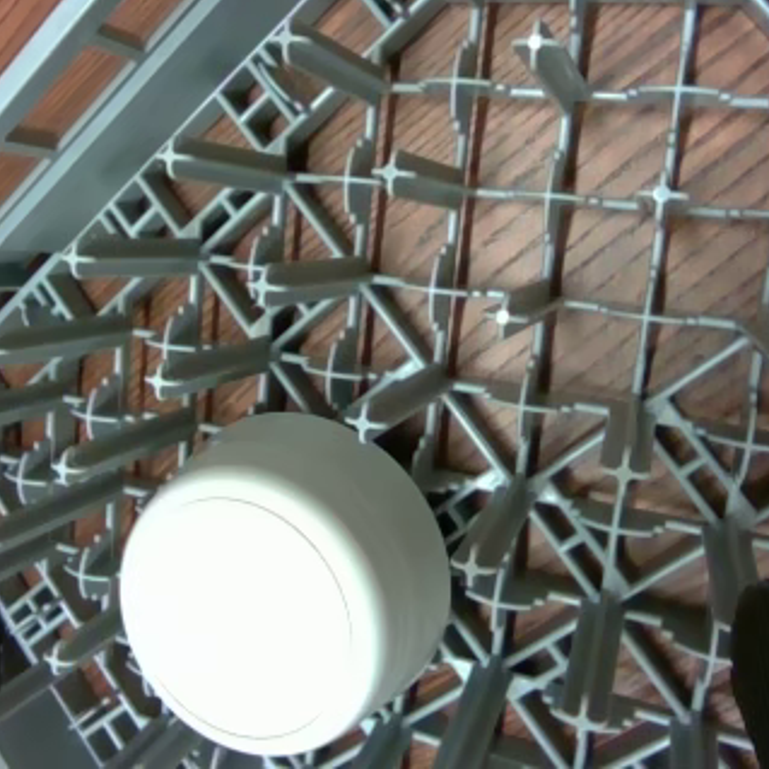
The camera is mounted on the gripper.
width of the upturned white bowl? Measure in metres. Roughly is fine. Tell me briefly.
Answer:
Just about 0.11m.
